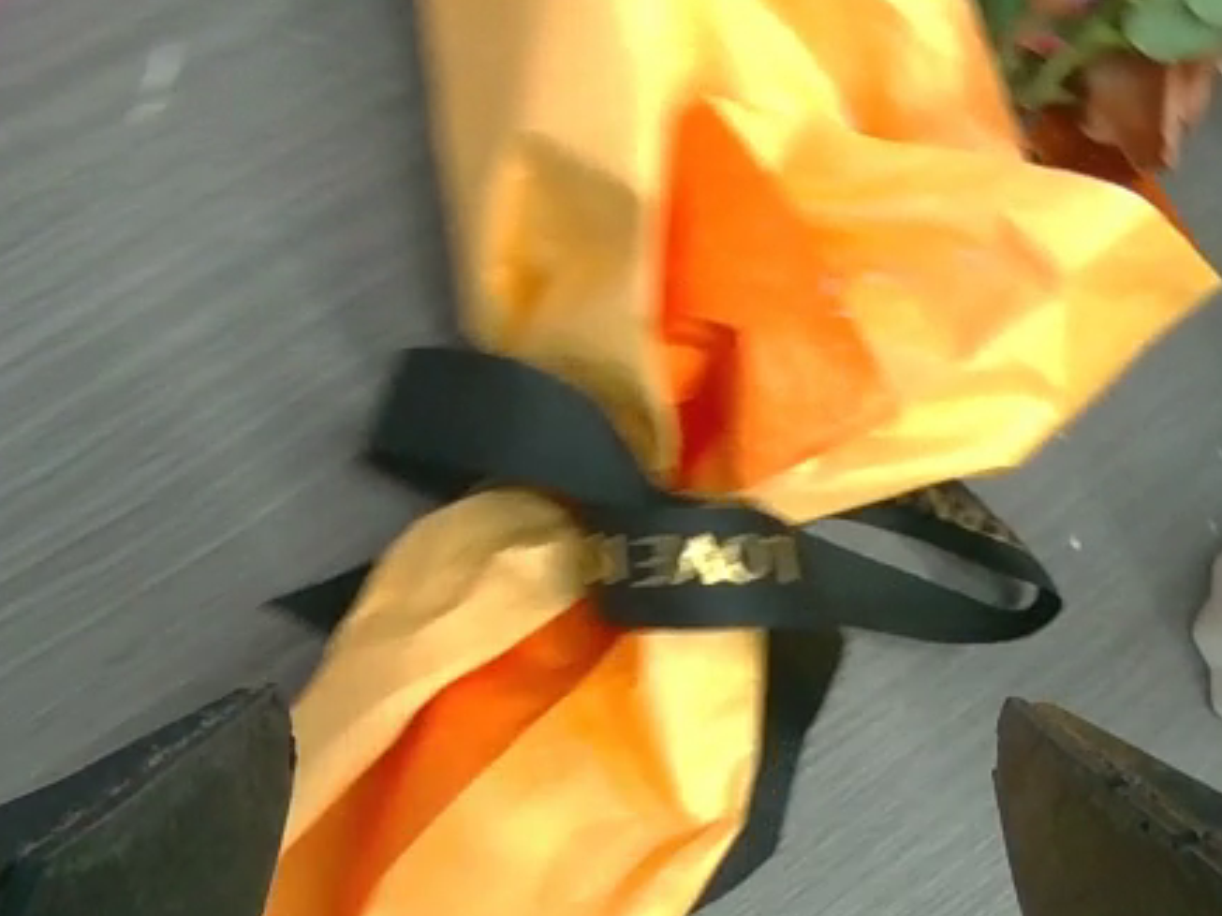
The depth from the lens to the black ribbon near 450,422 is 26.0 cm.
